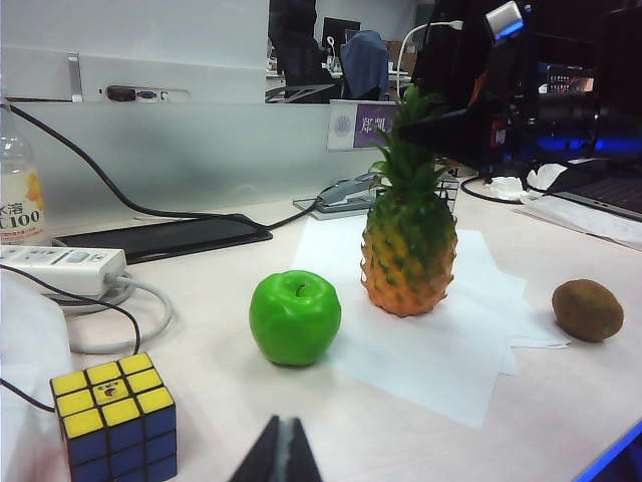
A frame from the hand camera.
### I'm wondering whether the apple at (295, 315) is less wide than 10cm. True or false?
true

